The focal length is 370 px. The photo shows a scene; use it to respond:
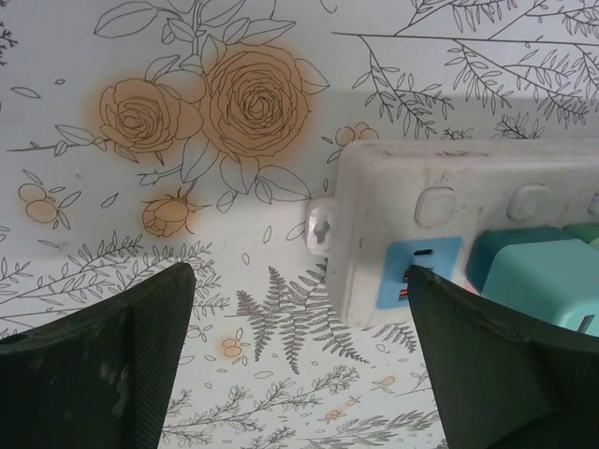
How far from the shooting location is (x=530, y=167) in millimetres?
143

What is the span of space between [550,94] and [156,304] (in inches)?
7.21

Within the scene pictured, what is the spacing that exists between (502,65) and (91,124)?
0.530ft

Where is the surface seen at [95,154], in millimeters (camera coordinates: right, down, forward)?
(-73, -26, 132)

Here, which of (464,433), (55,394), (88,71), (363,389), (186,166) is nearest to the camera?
(55,394)

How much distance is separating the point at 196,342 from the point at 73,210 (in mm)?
86

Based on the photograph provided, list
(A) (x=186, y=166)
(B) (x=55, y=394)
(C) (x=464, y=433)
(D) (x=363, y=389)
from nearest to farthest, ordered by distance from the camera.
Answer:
1. (B) (x=55, y=394)
2. (C) (x=464, y=433)
3. (A) (x=186, y=166)
4. (D) (x=363, y=389)

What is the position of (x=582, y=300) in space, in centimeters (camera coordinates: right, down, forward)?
(9.1, 2.4, 11.5)

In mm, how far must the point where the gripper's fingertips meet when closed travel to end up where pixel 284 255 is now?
23

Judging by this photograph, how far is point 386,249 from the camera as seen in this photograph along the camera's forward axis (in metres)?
0.143

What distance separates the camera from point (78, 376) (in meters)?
0.073

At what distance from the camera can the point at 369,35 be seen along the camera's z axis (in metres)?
0.133

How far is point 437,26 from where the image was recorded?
0.137 metres

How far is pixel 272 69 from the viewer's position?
13.2 centimetres

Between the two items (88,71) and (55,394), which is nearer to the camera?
(55,394)

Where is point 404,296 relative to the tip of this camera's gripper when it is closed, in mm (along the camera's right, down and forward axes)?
(46, 12, 8)

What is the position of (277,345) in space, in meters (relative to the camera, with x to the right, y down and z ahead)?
(-0.010, 0.065, 0.198)

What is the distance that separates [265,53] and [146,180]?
6.5 centimetres

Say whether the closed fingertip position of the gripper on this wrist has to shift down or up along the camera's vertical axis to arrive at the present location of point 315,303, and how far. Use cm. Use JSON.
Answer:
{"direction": "down", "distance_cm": 2.2}

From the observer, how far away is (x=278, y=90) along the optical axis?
136 millimetres

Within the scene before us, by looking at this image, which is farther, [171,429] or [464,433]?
[171,429]

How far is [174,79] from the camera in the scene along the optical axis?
0.415 feet

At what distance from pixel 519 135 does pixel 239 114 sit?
12.8 cm

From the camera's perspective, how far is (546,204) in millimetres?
150

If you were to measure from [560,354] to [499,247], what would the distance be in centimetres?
9.1

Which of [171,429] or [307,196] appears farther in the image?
[171,429]

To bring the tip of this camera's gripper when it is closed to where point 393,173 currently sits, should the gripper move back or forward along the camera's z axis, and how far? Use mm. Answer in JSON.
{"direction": "back", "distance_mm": 20}
